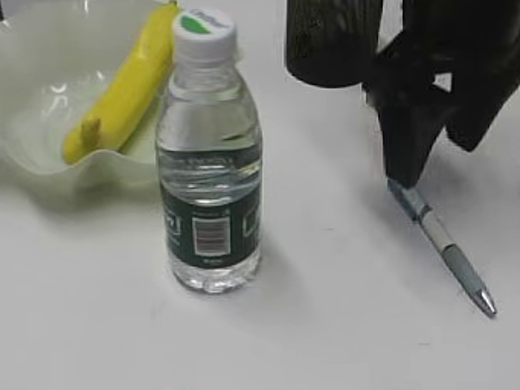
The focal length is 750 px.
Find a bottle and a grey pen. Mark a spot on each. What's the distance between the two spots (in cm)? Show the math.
Bottle: at (208, 133), depth ~ 37.8 cm
Grey pen: at (412, 201), depth ~ 50.8 cm
Offset in the image plane ~ 13.0 cm
Depth offset = 50.8 - 37.8 = 13.0 cm
Straight-line distance = sqrt(offset in the image plane**2 + depth offset**2) = sqrt(13.0**2 + 13.0**2) = 18.4 cm
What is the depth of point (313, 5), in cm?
57.7
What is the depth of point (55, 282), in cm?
46.5
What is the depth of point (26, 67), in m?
0.58
